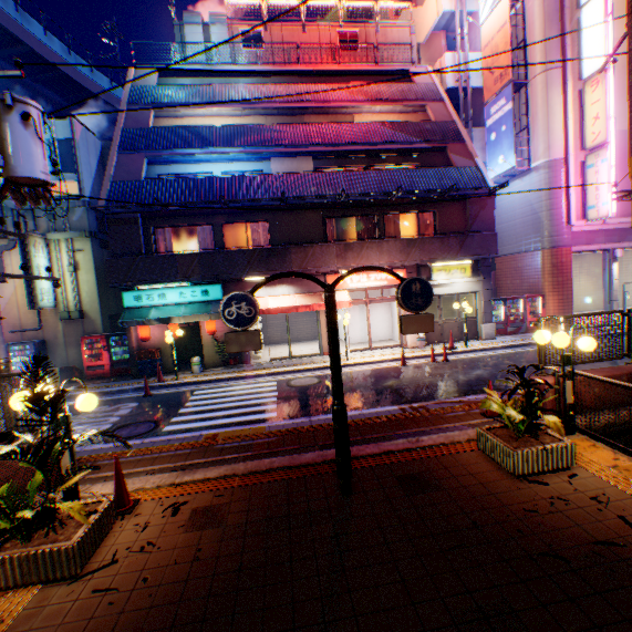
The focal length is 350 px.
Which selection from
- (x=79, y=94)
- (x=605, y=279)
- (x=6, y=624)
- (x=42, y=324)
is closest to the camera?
(x=6, y=624)

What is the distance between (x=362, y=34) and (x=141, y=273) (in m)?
20.6

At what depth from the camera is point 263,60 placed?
22191mm

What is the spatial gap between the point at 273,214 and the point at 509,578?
16062 millimetres

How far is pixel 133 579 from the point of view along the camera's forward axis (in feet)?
13.6

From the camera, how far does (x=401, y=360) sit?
15.1 meters

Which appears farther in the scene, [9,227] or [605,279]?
[605,279]

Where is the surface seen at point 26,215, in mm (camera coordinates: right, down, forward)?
(-13860, -4811, 17539)

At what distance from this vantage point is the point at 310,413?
10.3 metres

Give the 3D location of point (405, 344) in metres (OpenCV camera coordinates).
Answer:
(4.66, 1.50, 18.15)

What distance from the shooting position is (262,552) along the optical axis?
4331mm

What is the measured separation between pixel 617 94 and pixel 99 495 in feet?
89.0

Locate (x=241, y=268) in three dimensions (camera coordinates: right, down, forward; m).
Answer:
(-3.26, -2.10, 15.84)

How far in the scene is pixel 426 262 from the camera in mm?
16696

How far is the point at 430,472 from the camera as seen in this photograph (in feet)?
18.9

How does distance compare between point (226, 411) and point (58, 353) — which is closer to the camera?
point (226, 411)

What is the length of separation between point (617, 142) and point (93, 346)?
28.7m

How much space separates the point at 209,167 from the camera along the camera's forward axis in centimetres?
1842

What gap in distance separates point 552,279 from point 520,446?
16725 millimetres

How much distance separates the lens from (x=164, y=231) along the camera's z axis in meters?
17.0

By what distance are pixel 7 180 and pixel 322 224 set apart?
39.6 ft

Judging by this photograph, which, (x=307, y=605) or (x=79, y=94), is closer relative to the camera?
(x=307, y=605)

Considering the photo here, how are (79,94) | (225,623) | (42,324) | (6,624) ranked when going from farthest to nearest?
(79,94)
(42,324)
(6,624)
(225,623)
